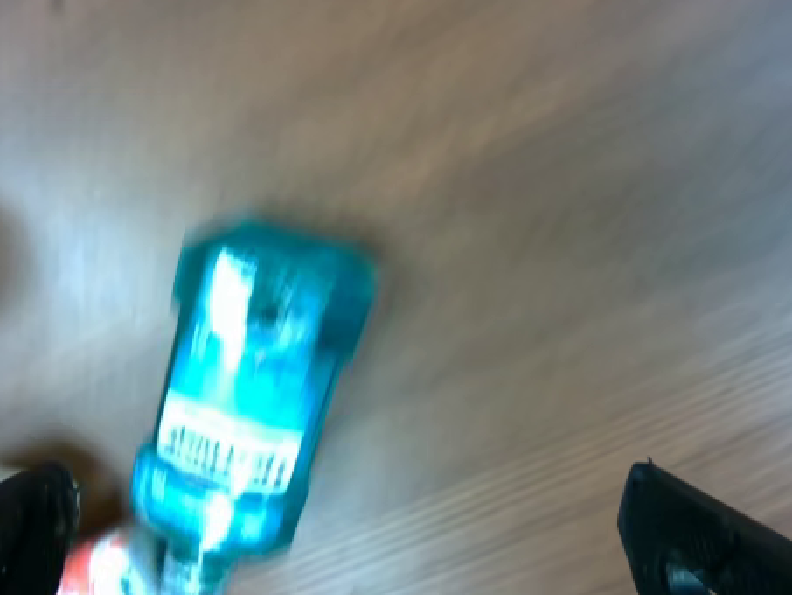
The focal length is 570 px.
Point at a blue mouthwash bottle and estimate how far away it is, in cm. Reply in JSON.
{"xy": [273, 284], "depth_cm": 20.1}
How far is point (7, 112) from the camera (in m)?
0.241
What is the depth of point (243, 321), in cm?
20.4
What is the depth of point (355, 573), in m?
0.274
